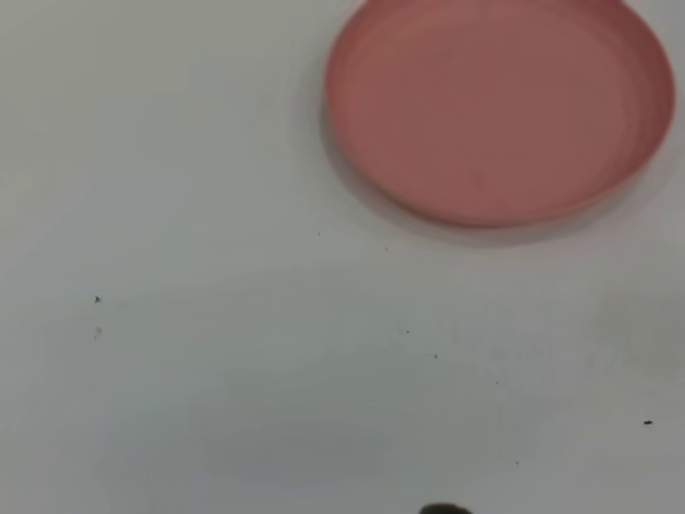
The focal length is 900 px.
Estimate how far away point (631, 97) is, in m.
0.530
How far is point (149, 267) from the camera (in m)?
0.503
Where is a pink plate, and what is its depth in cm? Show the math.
Position in the image: (491, 111)
Edge pixels: (329, 113), (673, 113)
Size in pixels = 673 - 329 = 344 px
True size ≈ 19.2 cm
Depth = focal length × true size / size in pixels = 900 × 19.2 / 344 = 50.2 cm
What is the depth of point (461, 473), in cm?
43.9
